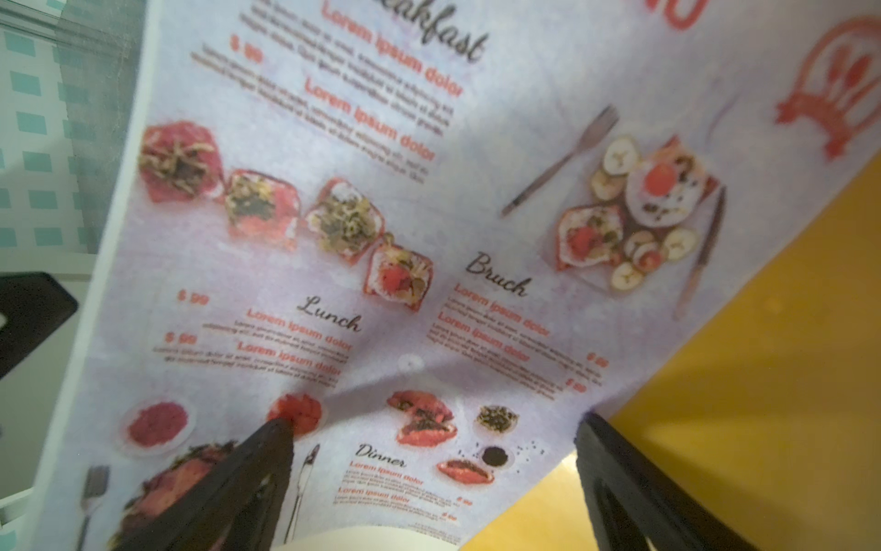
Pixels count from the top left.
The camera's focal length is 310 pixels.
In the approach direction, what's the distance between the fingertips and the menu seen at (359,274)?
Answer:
0.013 metres
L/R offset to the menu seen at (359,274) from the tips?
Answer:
0.021 metres left
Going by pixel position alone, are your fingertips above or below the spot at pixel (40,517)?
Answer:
above
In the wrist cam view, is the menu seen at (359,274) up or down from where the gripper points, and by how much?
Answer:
0.048 metres up
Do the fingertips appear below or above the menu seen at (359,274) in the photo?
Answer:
below
